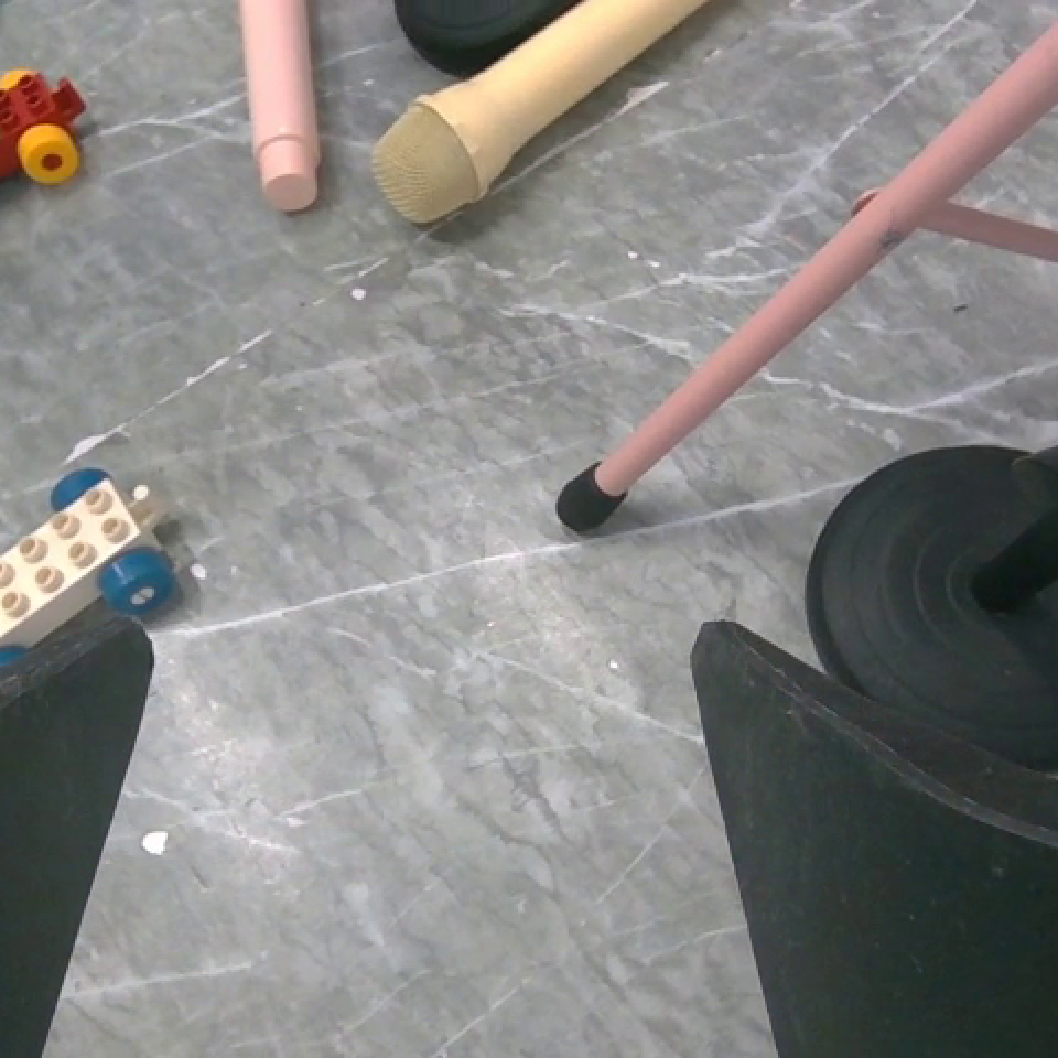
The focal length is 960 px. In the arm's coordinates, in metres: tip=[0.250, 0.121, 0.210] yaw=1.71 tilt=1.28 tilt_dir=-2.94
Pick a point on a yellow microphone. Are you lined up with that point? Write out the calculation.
Yellow microphone: at (448, 148)
Going straight down, the gripper lands at: (544, 805)
Error right in the image ≈ -0.027 m
Error up in the image ≈ 0.262 m
Image right, in the arm's axes = (cos(yaw), sin(yaw)) = (cos(1.71), sin(1.71)) = (-0.139, 0.990)
Image up, in the arm's axes = (-sin(yaw), cos(yaw)) = (-0.990, -0.139)
Move = error right · image right + error up · image up = -0.027 · (-0.139, 0.990) + 0.262 · (-0.990, -0.139) = (-0.256, -0.063) m
Goal = tip + move = (0.250, 0.121) + (-0.256, -0.063) = (-0.006, 0.058) m
Distance to move = √((-0.256)² + (-0.063)²) = 0.264 m
Lined up (within 0.02 m)? 0.264 ≥ 0.02, so no
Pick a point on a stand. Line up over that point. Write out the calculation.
Stand: at (1006, 622)
Going straight down, the gripper lands at: (544, 805)
Error right in the image ≈ 0.155 m
Error up in the image ≈ 0.052 m
Image right, in the arm's axes = (cos(yaw), sin(yaw)) = (cos(1.71), sin(1.71)) = (-0.139, 0.990)
Image up, in the arm's axes = (-sin(yaw), cos(yaw)) = (-0.990, -0.139)
Move = error right · image right + error up · image up = 0.155 · (-0.139, 0.990) + 0.052 · (-0.990, -0.139) = (-0.073, 0.146) m
Goal = tip + move = (0.250, 0.121) + (-0.073, 0.146) = (0.177, 0.267) m
Distance to move = √((-0.073)² + 0.146²) = 0.163 m
Lined up before the move (within 0.02 m)? 0.163 ≥ 0.02, so no
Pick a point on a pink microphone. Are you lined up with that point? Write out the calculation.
Pink microphone: at (278, 76)
Going straight down, the gripper lands at: (544, 805)
Error right in the image ≈ -0.111 m
Error up in the image ≈ 0.331 m
Image right, in the arm's axes = (cos(yaw), sin(yaw)) = (cos(1.71), sin(1.71)) = (-0.139, 0.990)
Image up, in the arm's axes = (-sin(yaw), cos(yaw)) = (-0.990, -0.139)
Move = error right · image right + error up · image up = -0.111 · (-0.139, 0.990) + 0.331 · (-0.990, -0.139) = (-0.312, -0.156) m
Goal = tip + move = (0.250, 0.121) + (-0.312, -0.156) = (-0.062, -0.035) m
Distance to move = √((-0.312)² + (-0.156)²) = 0.349 m
Lined up (within 0.02 m)? 0.349 ≥ 0.02, so no
